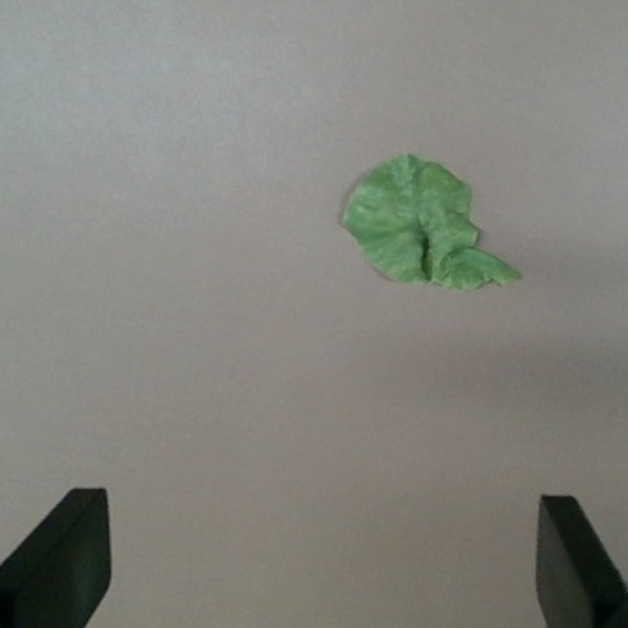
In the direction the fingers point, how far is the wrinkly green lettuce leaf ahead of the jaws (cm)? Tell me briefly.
Around 44.4 cm forward.
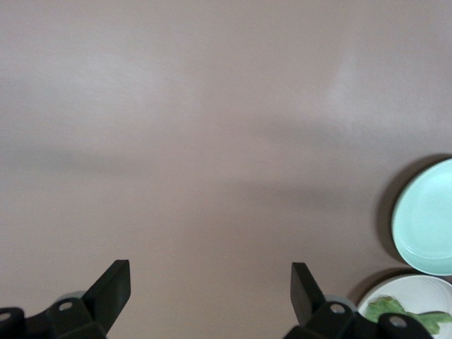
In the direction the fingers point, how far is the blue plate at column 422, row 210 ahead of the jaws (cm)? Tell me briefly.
Around 26.6 cm forward.
